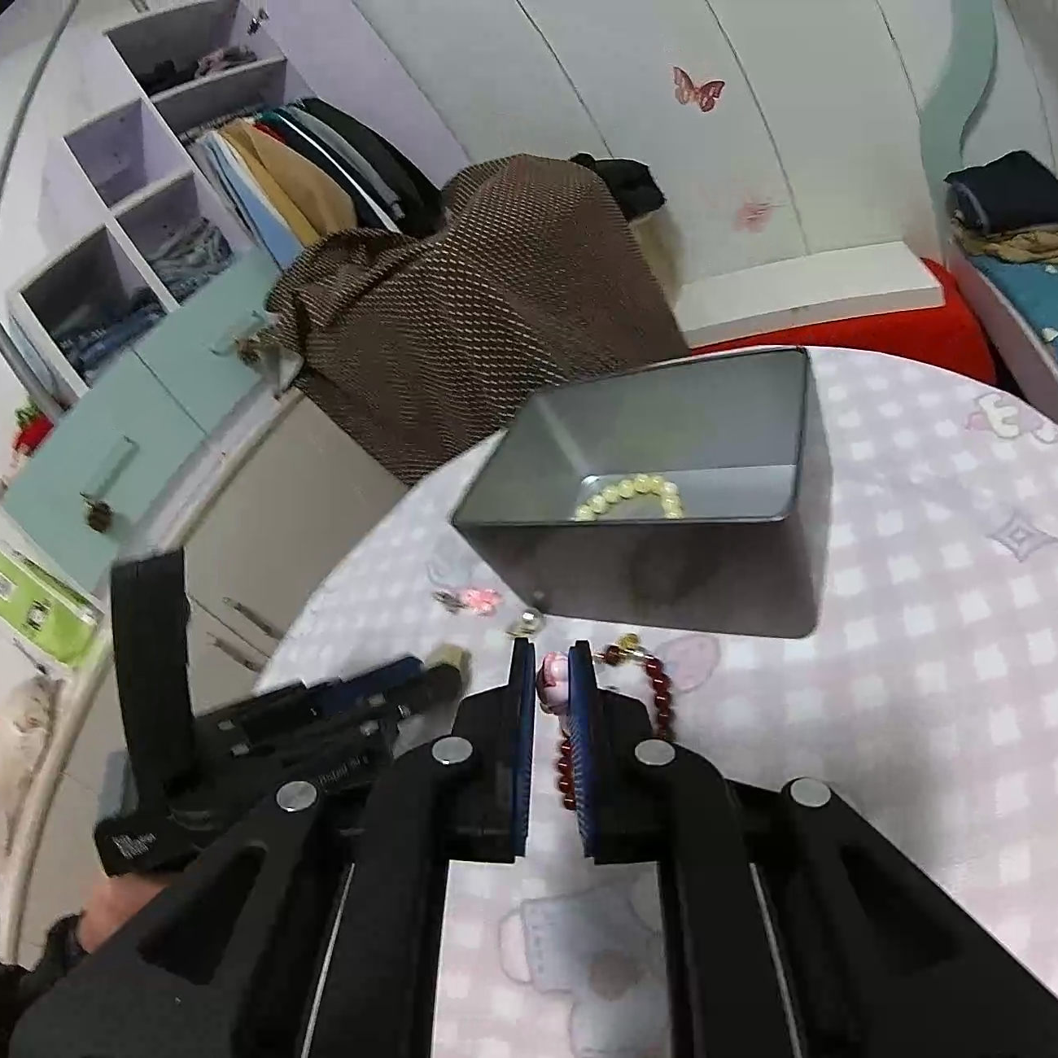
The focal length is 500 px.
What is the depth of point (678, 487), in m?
0.253
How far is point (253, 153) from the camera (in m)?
0.717
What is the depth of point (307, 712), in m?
0.215
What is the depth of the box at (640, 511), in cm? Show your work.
Physical span ≈ 11.4 cm
Edges: (633, 624), (650, 367)
Apparent span = √((650 − 633)² + (624 − 367)²) = 258 px
Distance = focal length × physical span / apparent span = 500 × 11.4 / 258 = 22.1 cm
